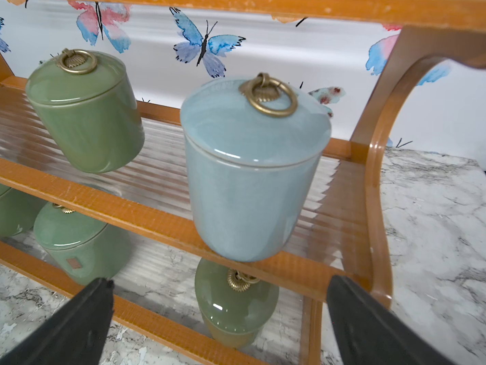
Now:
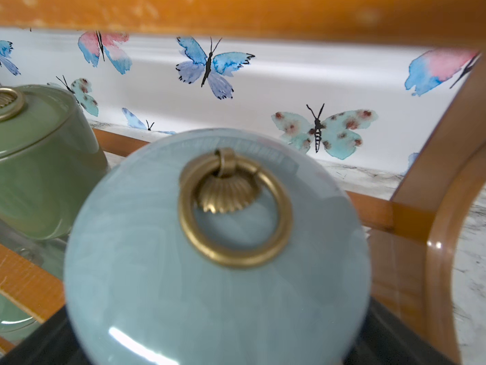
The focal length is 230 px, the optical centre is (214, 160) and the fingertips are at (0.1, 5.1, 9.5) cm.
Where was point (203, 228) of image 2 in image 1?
[259, 104]
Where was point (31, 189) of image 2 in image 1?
[96, 129]
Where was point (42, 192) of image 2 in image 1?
[102, 132]
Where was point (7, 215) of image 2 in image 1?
[72, 151]
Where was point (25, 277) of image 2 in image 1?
[91, 196]
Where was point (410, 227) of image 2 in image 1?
[359, 152]
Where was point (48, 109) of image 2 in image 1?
[106, 71]
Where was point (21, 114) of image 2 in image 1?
[93, 71]
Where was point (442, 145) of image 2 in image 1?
[377, 95]
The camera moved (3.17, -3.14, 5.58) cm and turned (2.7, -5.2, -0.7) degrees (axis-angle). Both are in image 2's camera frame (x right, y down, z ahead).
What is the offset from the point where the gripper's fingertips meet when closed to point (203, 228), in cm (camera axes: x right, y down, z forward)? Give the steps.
In image 1: (259, 104)
Lens distortion: small, but non-square pixels can throw off triangulation
Estimated depth ~ 5.3 cm
Right of the camera ~ -0.3 cm
Down from the camera ~ 1.4 cm
From the fingertips = (right, down, depth) - fingertips = (-0.3, 1.4, 5.3) - (0.1, 5.1, 9.5) = (-0.4, -3.7, -4.2) cm
Would the fingertips close on that exact spot? no
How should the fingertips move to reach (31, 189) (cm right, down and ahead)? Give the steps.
In image 1: (96, 129)
Lens distortion: small
Corrected for the turn = (96, 129) rotated by (-2.7, 5.2, 0.7) degrees = (122, 140)
Shift in x = 122 - 31 = 91 px
Pixels from centre = 122 - 214 = -92 px
Depth = (focal length * move right - pixels from centre * move ahead) / shift = (230 * 3.17 - (-92) * 5.58) / 91 = (729.1 - (-513.36)) / 91 = 1242.46 / 91 = 13.7 cm
Right of the camera = (x - centre x) * depth / focal length = (31 - 214) * 13.7 / 230 = -10.9 cm
Down from the camera = (y - centre y) * depth / focal length = (189 - 160) * 13.7 / 230 = 1.7 cm
From the fingertips = (right, down, depth) - fingertips = (-10.9, 1.7, 13.7) - (0.1, 5.1, 9.5) = (-11.0, -3.4, 4.2) cm
Would the fingertips close on that exact spot? no
